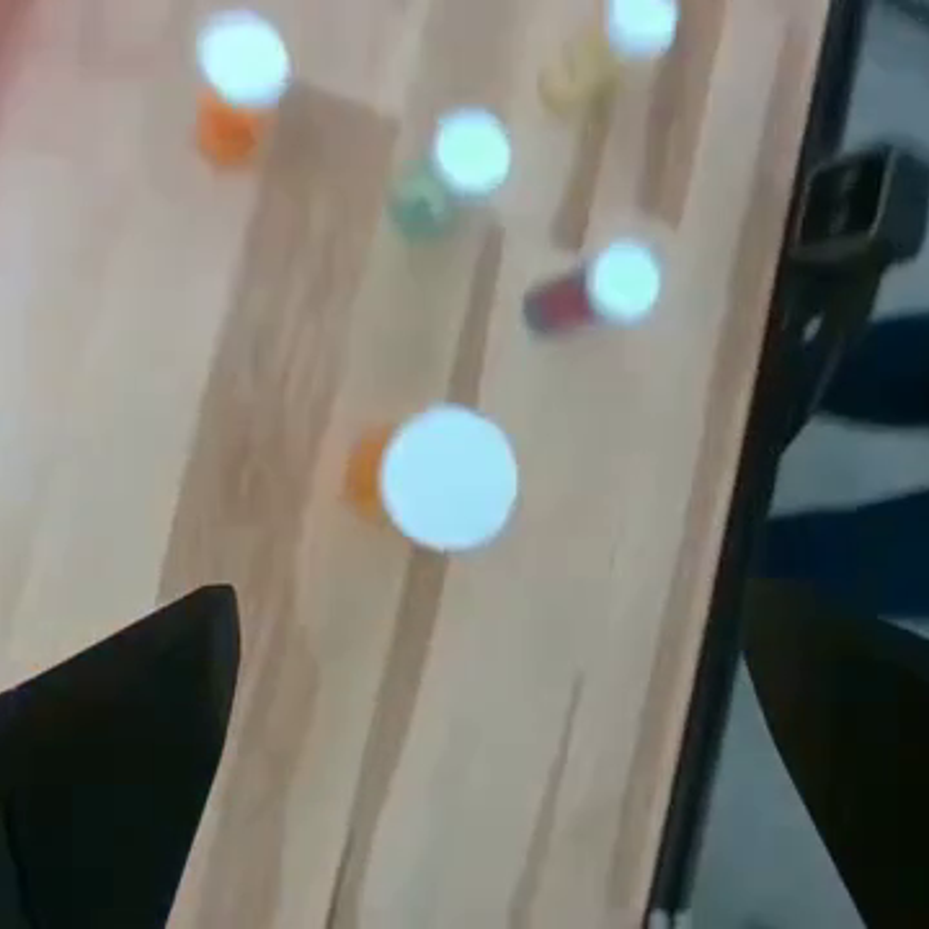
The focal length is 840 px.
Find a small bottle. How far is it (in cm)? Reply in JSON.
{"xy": [238, 47], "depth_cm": 24.4}
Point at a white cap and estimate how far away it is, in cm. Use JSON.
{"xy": [450, 463], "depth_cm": 26.0}
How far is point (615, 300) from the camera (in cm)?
28.5
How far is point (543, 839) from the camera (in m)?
0.352
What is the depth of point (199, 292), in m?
0.302
